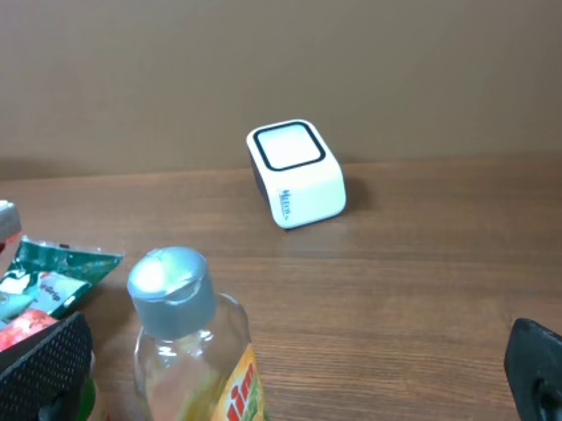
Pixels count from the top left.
To bring the green packet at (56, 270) to the bottle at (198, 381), should the robot move it toward the left or the right side of the image? Answer: Right
i need to know: does the green packet go farther from the camera or closer to the camera when it's moved to the bottle? Answer: Closer
Down or up in the image: which way moves the gripper toward the bottle? Answer: Down
